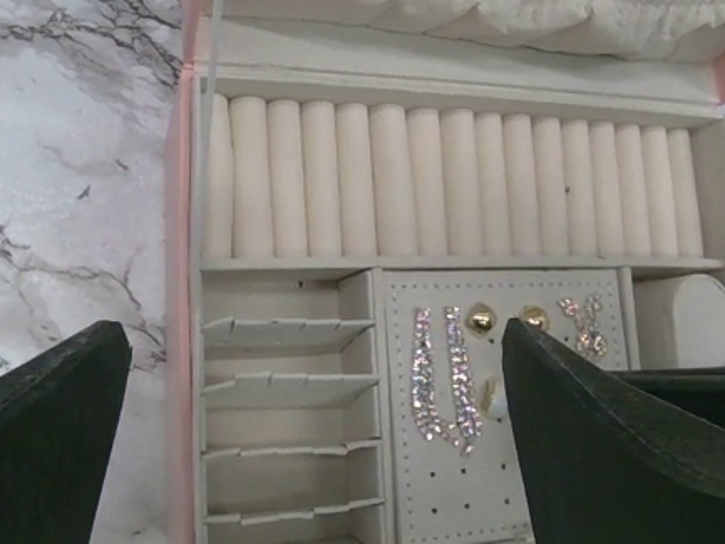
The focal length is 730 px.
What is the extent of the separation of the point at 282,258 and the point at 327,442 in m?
0.07

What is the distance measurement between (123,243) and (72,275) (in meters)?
0.02

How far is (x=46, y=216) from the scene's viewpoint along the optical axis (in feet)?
0.96

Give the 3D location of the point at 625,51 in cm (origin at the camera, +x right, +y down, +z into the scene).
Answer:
(10.0, -8.4, 27.4)

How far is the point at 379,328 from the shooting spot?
9.89 inches

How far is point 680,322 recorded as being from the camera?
28.5 cm

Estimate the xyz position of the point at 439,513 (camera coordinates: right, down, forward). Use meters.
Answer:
(0.026, 0.082, 0.249)

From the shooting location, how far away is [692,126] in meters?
0.31

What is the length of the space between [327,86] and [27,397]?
0.574 ft

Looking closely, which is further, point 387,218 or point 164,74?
point 164,74

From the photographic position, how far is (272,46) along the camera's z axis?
24.6 centimetres

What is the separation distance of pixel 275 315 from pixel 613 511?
192mm

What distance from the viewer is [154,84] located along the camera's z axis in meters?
0.31

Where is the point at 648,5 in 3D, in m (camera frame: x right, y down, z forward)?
(0.100, -0.093, 0.250)

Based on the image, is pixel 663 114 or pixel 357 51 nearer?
pixel 357 51

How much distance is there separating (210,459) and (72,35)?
0.625ft

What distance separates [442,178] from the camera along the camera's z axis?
0.28 metres

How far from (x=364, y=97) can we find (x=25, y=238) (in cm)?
14.8

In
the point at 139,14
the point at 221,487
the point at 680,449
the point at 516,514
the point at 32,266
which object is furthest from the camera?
the point at 139,14

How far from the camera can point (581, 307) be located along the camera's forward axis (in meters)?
0.28

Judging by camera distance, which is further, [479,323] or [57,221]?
[57,221]

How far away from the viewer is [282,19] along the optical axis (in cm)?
23.8

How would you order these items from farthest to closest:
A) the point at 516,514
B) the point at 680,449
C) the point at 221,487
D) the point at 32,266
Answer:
1. the point at 32,266
2. the point at 516,514
3. the point at 221,487
4. the point at 680,449
